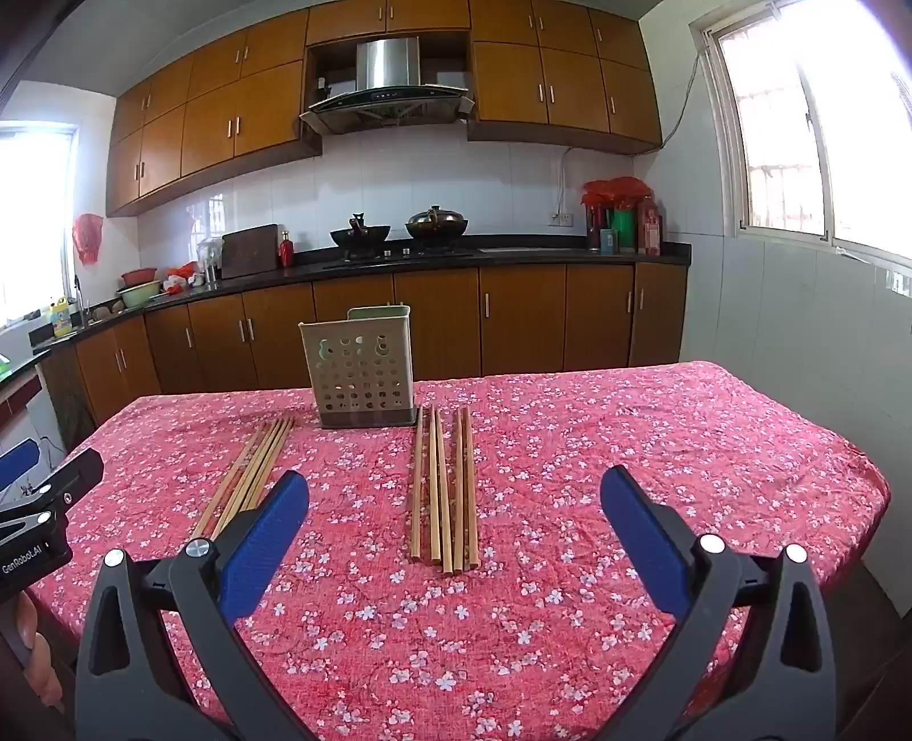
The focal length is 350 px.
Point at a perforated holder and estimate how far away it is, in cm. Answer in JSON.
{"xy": [359, 358], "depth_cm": 41.6}
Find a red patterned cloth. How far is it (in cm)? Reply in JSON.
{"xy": [533, 644], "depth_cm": 17.3}
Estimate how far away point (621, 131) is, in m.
1.506
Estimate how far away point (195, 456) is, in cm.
36.9
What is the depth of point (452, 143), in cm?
183.2
